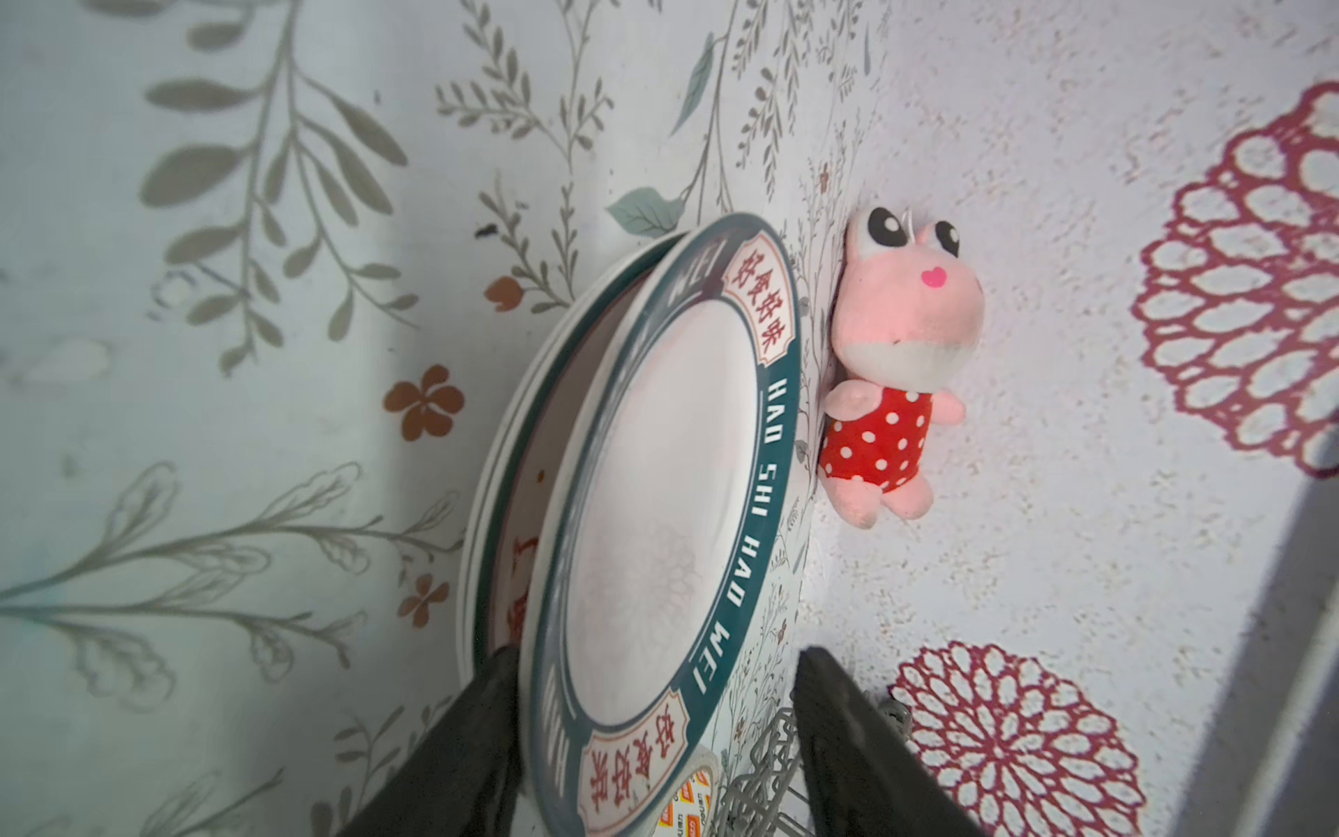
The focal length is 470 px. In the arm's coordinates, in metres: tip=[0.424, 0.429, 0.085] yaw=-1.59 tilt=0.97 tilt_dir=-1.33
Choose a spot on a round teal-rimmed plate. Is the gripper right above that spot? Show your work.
Round teal-rimmed plate: at (621, 736)
Going straight down, the gripper lands at: (480, 572)
Error right in the image ≈ 0.018 m
Error up in the image ≈ -0.048 m
Image right, in the arm's axes = (cos(yaw), sin(yaw)) = (cos(-1.59), sin(-1.59)) = (-0.019, -1.000)
Image up, in the arm's axes = (-sin(yaw), cos(yaw)) = (1.000, -0.019)
Move = error right * image right + error up * image up = 0.018 * (-0.019, -1.000) + (-0.048) * (1.000, -0.019) = (-0.048, -0.017) m
Goal = tip + move = (0.424, 0.429) + (-0.048, -0.017) = (0.376, 0.412) m
Distance to move = sqrt((-0.048)^2 + (-0.017)^2) = 0.051 m
Lined up (within 0.02 m)? 0.051 >= 0.02, so no
